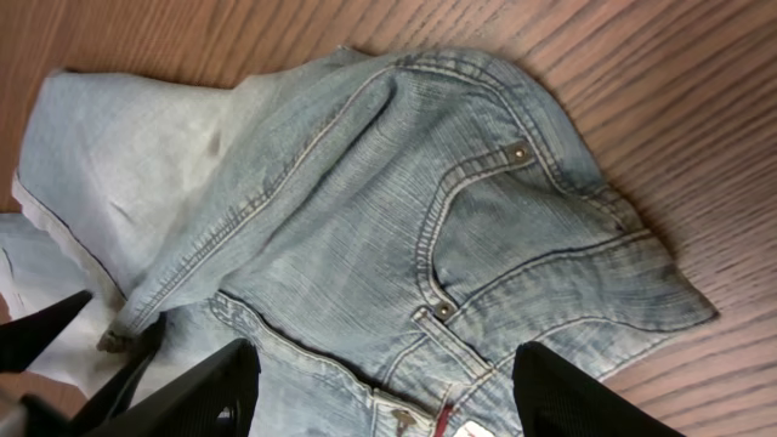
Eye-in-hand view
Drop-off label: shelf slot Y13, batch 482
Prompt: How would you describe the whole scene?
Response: A faded denim garment is bunched up on a brown surface with a wood-grain pattern. Its seams, a pocket with metal rivets and a belt loop are visible. Black gripper parts reach in from the bottom and the lower left.

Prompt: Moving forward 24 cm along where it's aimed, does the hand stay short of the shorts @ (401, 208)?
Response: no

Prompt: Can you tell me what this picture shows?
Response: A crumpled piece of faded blue denim clothing lies on a brown wood-grain surface, with dark gripper parts at the lower edge.

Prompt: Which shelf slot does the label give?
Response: Slot Y13

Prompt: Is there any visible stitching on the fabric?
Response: Yes, there is.

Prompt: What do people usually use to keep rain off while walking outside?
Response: An umbrella

